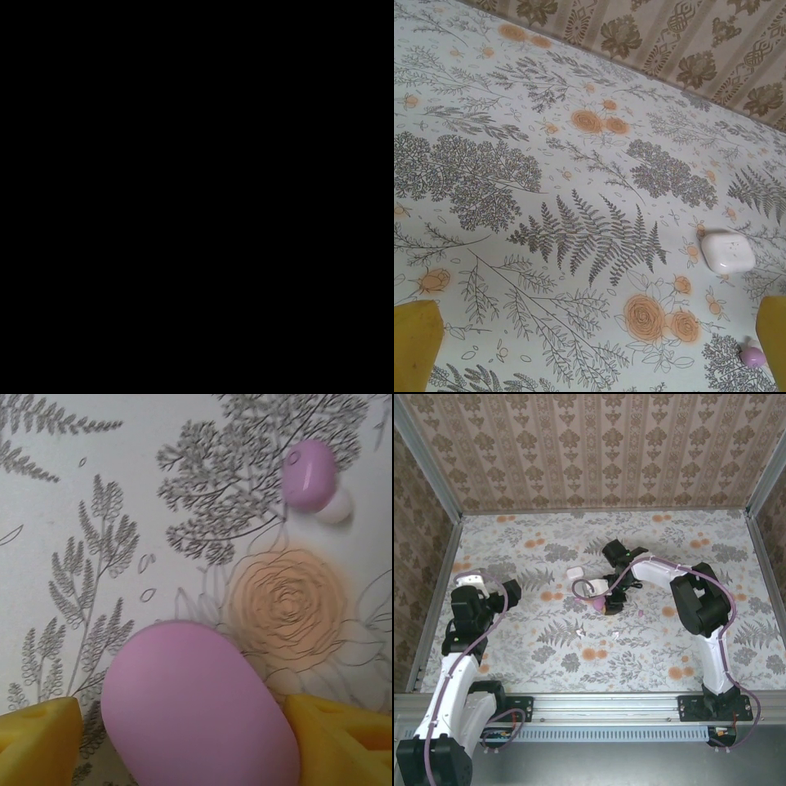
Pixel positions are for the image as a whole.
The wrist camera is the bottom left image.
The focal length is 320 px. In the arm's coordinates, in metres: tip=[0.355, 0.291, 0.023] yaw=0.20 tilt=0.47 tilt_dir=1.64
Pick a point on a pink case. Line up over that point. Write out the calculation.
Pink case: pixel (200, 720)
Where the gripper would land: (182, 711)
Error right in the picture ~ 0.002 m
Error up in the picture ~ 0.007 m (as if seen from straight overhead; perspective puts the point's pixel below the landing spot)
Picture right, in the arm's axes = (cos(yaw), sin(yaw)) = (cos(0.20), sin(0.20)) = (0.980, 0.199)
Picture up, in the arm's axes = (-sin(yaw), cos(yaw)) = (-0.199, 0.980)
Move = error right * picture right + error up * picture up = 0.002 * (0.980, 0.199) + 0.007 * (-0.199, 0.980) = (0.001, 0.007) m
New position = tip + move = (0.355, 0.291) + (0.001, 0.007) = (0.356, 0.298) m
Length of the move = sqrt(0.001**2 + 0.007**2) = 0.007 m
Lined up already (within 0.02 m)? 0.007 < 0.02, so yes
